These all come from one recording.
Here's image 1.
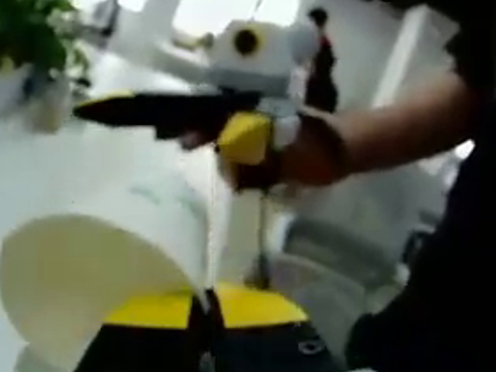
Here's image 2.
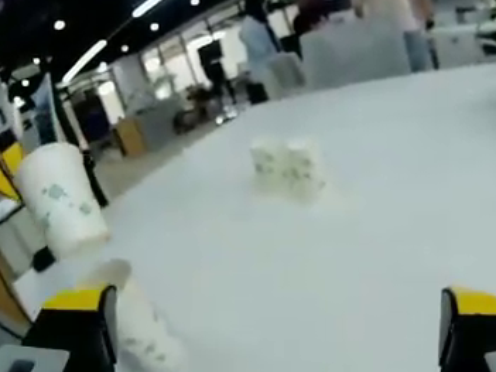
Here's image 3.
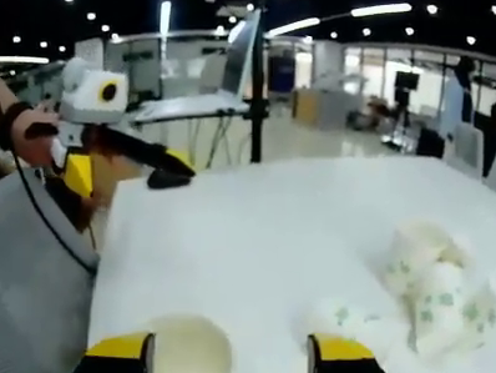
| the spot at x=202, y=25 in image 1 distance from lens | 486.1 cm |
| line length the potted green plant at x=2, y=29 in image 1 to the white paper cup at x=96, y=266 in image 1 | 66.6 cm |
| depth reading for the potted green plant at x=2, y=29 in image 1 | 53.4 cm |
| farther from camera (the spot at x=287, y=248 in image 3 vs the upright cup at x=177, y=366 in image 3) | The spot at x=287, y=248 in image 3 |
